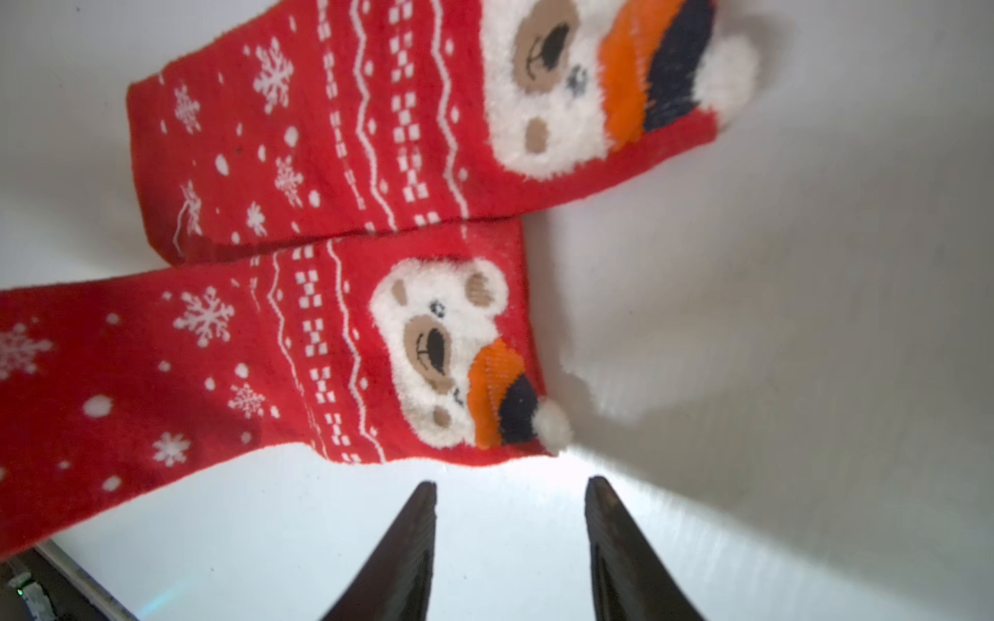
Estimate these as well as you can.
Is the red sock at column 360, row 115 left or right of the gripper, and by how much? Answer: For the red sock at column 360, row 115: 4 centimeters to the left.
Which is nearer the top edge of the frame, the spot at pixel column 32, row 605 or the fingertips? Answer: The fingertips are nearer the top of the frame than the spot at pixel column 32, row 605.
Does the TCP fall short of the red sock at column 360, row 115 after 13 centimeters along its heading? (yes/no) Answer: no
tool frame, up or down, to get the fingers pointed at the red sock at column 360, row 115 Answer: For pointing at the red sock at column 360, row 115, the required vertical shift in the end effector's frame is up.
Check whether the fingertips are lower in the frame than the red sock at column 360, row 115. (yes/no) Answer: Yes.
